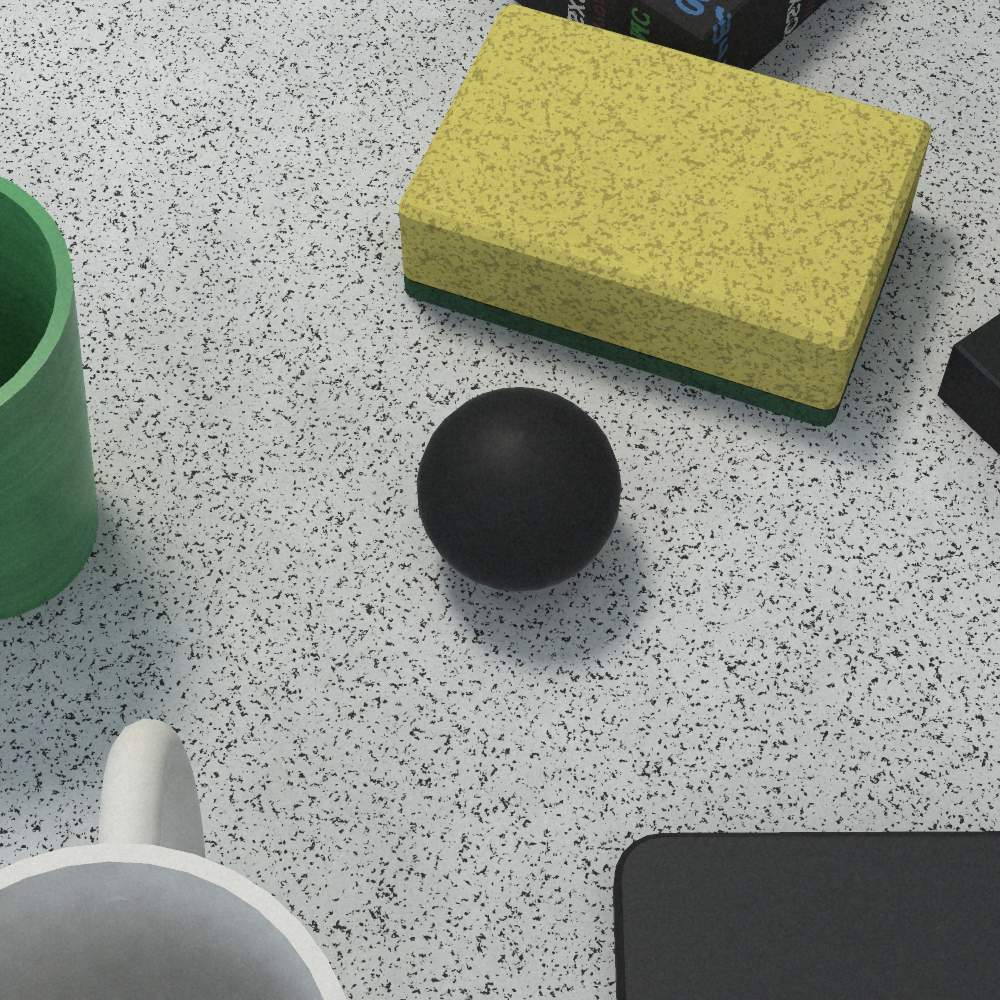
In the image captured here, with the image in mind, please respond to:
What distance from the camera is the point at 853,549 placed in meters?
0.452

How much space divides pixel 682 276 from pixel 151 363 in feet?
0.407

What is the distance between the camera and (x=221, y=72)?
0.523 metres

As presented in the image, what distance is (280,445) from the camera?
466 millimetres

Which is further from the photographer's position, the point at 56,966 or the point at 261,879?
the point at 261,879

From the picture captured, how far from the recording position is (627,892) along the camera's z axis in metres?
0.404

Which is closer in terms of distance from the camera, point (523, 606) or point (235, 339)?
point (523, 606)

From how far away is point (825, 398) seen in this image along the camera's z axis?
0.457 metres

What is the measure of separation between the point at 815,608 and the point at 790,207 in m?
0.089

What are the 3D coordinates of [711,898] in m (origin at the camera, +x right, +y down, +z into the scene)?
(0.041, 0.077, 0.403)

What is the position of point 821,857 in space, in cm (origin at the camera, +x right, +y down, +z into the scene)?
(6.3, 7.0, 40.7)

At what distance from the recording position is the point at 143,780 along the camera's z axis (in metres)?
0.333

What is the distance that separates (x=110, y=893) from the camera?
32.4 centimetres

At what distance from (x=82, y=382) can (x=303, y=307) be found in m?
0.088

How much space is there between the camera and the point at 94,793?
0.423 m

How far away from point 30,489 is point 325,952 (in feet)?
0.351

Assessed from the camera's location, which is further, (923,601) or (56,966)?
(923,601)
